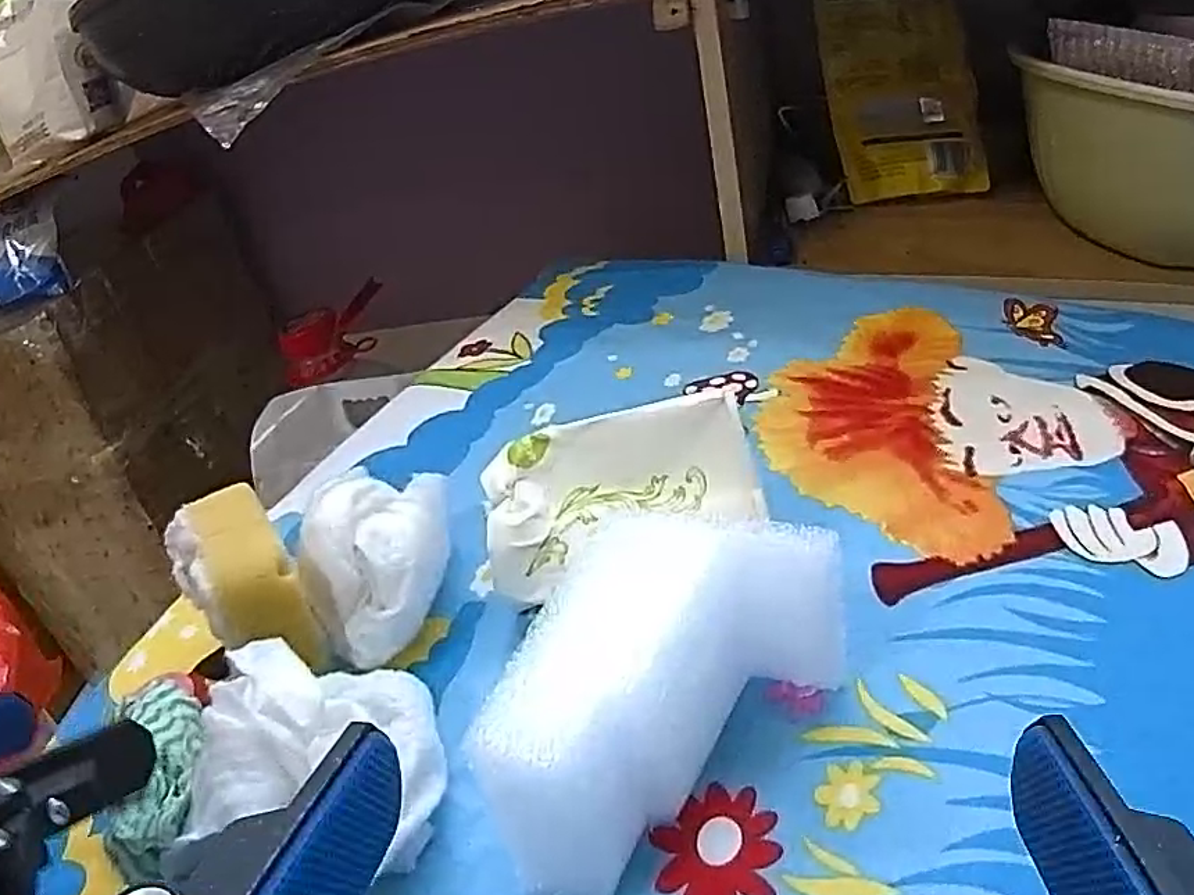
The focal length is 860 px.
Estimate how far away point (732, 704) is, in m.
0.214
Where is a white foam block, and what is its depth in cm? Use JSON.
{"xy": [654, 690], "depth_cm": 18.1}
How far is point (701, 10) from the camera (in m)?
0.386
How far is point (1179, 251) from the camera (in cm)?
43.9
